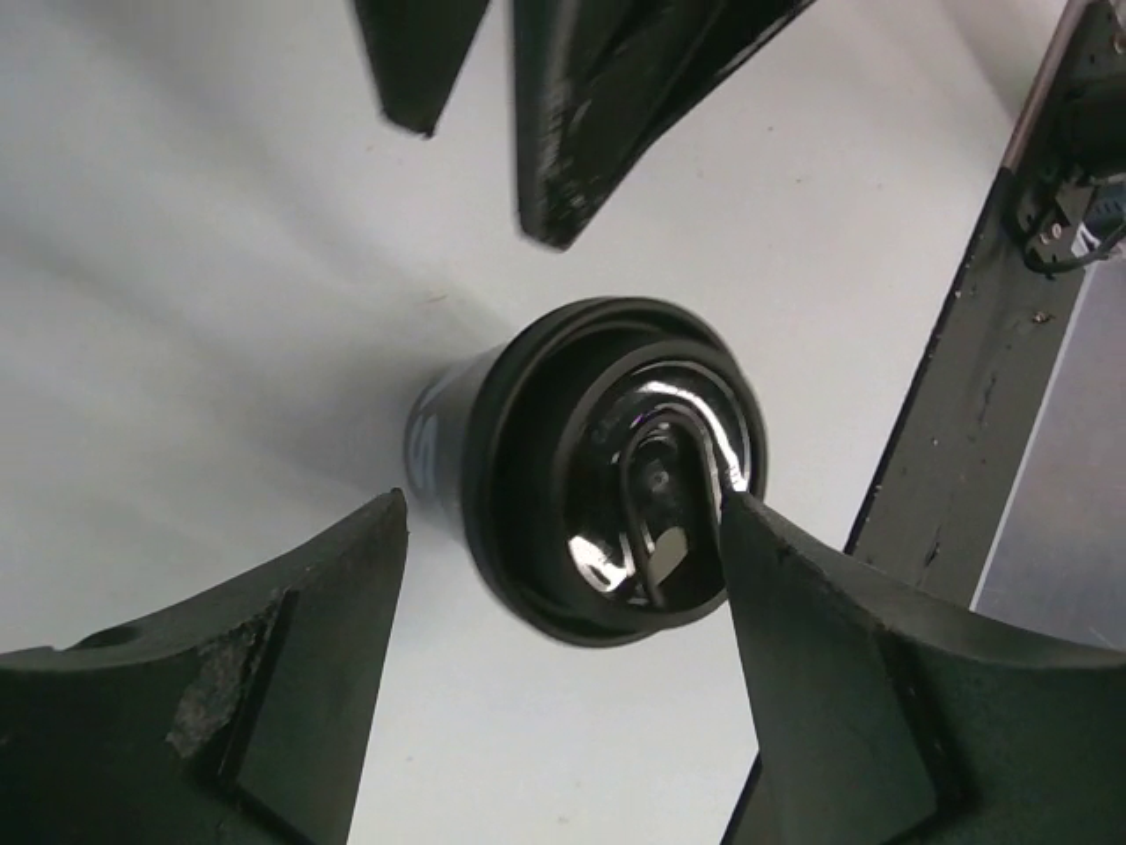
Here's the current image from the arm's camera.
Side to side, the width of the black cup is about 8.3 centimetres.
